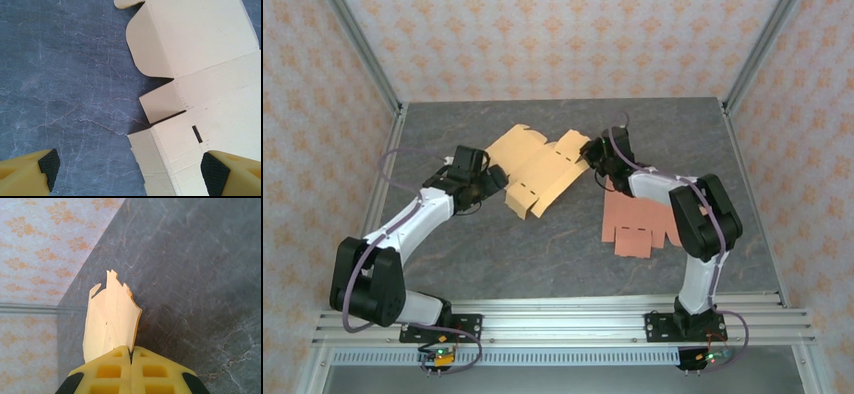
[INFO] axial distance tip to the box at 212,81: 11.4 centimeters
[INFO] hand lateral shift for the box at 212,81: 9.8 centimeters to the right
